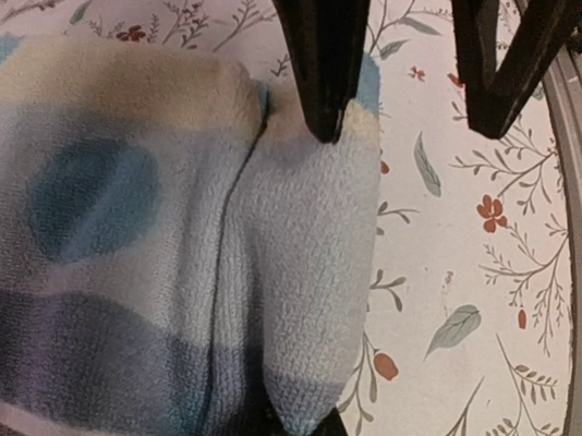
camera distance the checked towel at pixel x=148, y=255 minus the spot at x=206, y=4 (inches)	-2.6
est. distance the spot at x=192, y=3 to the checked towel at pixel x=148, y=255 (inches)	5.4
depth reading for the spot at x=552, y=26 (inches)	2.6
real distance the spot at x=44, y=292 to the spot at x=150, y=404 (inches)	1.7
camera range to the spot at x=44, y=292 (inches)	3.5
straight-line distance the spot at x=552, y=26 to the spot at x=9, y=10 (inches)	9.5
